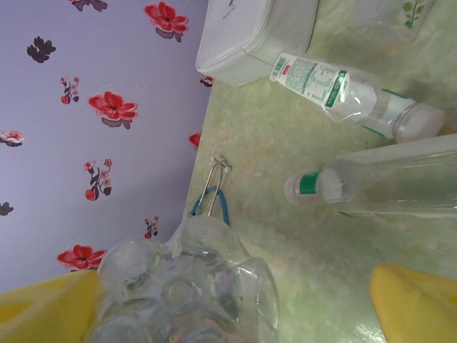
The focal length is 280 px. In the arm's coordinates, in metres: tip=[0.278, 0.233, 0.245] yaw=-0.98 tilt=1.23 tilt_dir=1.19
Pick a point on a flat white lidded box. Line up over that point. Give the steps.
Flat white lidded box: pixel (250, 35)
Spot straight below the gripper: right of the image
Error right in the image: about -0.137 m
Error up in the image: about 0.358 m
Image right, in the arm's axes = (cos(yaw), sin(yaw)) = (cos(-0.98), sin(-0.98)) = (0.557, -0.830)
Image up, in the arm's axes = (-sin(yaw), cos(yaw)) = (0.830, 0.557)
Move = error right * image right + error up * image up = -0.137 * (0.557, -0.830) + 0.358 * (0.830, 0.557) = (0.221, 0.313) m
New position = tip + move = (0.278, 0.233) + (0.221, 0.313) = (0.499, 0.546) m
Length of the move = sqrt(0.221^2 + 0.313^2) = 0.383 m
Lined up to begin with (within 0.02 m)? 0.383 >= 0.02, so no
